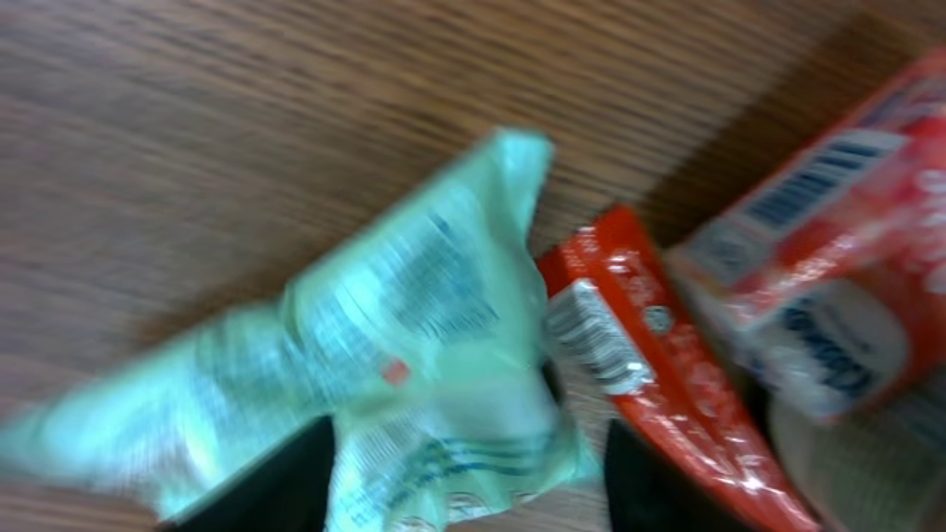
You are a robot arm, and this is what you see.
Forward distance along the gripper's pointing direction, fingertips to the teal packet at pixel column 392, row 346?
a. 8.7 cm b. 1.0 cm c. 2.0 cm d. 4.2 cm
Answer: c. 2.0 cm
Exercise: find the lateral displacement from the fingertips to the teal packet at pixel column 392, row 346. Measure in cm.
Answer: Left by 1.7 cm.
